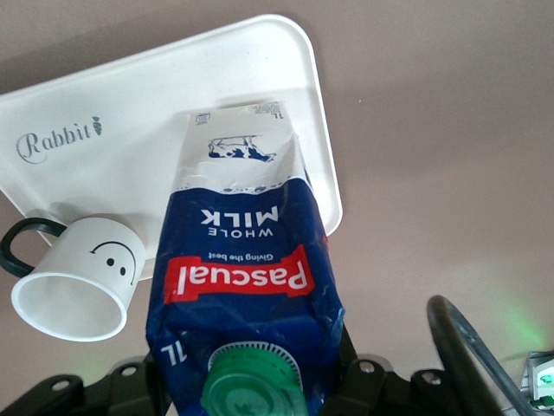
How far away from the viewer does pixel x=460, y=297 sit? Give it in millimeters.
453 millimeters

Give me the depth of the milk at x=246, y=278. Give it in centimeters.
12.7 centimeters

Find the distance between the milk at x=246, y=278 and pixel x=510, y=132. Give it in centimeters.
31.4 centimeters

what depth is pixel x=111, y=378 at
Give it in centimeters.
10.8 centimeters

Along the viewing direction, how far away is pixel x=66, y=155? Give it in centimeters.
30.3 centimeters

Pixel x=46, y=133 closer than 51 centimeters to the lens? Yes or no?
yes

